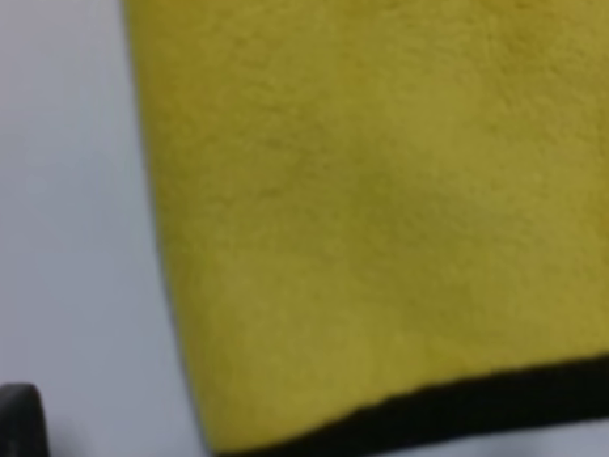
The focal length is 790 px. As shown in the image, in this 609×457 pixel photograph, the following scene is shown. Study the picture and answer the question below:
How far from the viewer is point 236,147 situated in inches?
5.92

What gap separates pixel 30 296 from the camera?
153mm

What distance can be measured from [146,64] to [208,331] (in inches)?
2.03

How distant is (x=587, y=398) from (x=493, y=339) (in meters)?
0.03

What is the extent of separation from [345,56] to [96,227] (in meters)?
0.06

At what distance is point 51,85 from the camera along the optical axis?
149 mm

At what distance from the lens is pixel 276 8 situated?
0.15 meters

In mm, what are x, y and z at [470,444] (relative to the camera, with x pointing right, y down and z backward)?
(37, 48, -173)

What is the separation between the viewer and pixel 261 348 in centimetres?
15.2

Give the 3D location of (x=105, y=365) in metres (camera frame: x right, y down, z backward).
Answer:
(-0.039, 0.027, -0.157)

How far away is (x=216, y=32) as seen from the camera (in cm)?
14.8

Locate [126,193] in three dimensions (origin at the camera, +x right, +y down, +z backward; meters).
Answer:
(-0.034, -0.007, -0.154)

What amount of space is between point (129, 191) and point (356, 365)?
5.7 cm

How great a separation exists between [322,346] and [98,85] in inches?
2.60

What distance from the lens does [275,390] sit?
153 millimetres

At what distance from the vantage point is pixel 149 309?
0.16m

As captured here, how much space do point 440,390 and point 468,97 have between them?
6.1cm

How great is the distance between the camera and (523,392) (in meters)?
0.17
